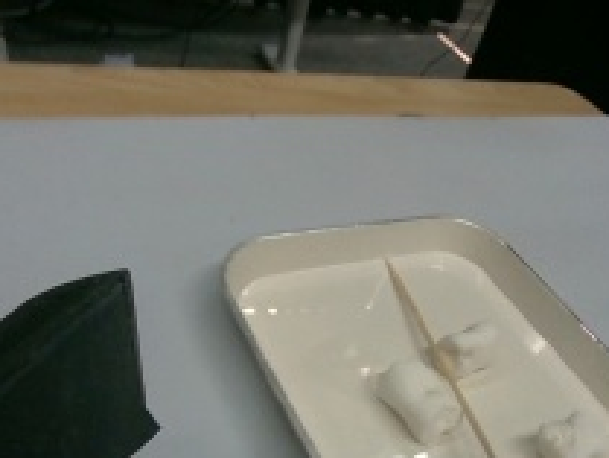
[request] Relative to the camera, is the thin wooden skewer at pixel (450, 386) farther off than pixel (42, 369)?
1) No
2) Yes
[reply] 2)
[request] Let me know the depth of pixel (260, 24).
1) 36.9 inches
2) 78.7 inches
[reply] 2)
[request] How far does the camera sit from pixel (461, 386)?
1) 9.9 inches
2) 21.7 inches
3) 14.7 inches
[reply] 1)
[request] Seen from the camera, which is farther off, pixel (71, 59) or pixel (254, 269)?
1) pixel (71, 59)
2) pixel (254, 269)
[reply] 1)
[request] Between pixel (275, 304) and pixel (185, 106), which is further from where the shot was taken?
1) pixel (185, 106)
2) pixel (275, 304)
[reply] 1)
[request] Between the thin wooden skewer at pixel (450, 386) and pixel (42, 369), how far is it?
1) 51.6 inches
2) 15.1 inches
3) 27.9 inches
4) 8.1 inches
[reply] 4)
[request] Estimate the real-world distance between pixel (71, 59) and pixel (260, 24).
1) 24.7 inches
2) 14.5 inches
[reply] 1)
